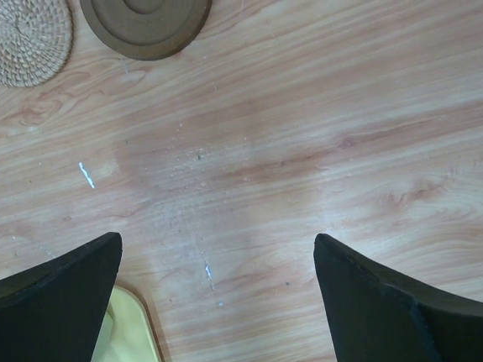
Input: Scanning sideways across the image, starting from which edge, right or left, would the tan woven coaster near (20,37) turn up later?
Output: Right.
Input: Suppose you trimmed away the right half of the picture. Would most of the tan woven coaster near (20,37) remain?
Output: Yes.
